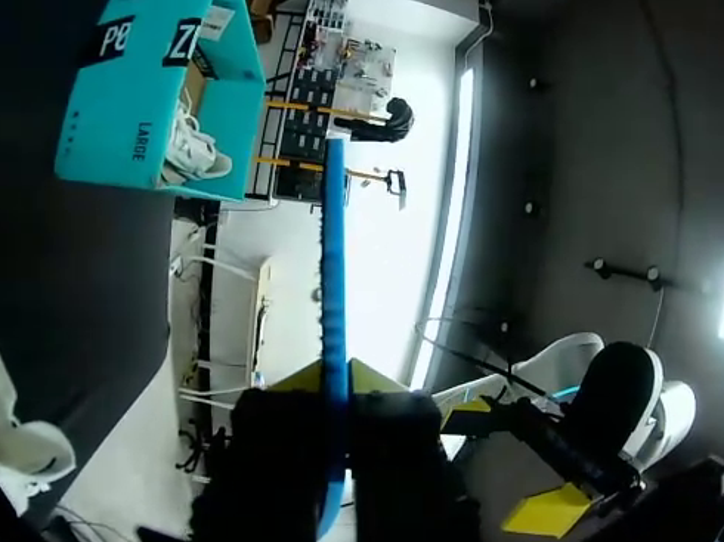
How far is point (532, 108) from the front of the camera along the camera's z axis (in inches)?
113.79

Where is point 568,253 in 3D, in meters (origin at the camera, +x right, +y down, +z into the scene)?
(2.002, -0.133, 2.531)

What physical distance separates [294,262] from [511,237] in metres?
2.443

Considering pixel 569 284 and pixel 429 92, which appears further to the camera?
pixel 429 92

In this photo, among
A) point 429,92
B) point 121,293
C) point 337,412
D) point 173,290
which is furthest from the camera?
point 429,92

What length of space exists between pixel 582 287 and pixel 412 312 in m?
1.903

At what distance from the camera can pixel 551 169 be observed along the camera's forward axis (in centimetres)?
272.6

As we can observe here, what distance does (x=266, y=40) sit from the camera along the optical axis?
250.4cm

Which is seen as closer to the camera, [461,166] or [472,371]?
[461,166]

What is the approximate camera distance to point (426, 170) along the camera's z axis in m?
3.281

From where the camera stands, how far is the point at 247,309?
3.182m

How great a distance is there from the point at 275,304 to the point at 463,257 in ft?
6.667

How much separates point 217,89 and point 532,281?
10.826ft

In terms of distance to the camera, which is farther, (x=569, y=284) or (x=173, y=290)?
(x=569, y=284)

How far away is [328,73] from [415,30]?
1.530 meters

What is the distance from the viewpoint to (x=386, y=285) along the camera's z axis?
11.180ft

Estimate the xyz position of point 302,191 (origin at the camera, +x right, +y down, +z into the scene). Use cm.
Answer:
(-51.7, -69.5, 261.6)

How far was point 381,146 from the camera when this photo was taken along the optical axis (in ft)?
10.233

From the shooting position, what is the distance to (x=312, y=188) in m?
2.627

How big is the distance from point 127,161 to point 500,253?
357.1 centimetres

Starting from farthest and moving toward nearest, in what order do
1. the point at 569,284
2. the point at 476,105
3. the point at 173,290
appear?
the point at 476,105
the point at 569,284
the point at 173,290

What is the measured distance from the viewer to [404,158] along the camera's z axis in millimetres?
3202

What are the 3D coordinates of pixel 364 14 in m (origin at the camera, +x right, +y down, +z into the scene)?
(0.098, -2.853, 2.603)
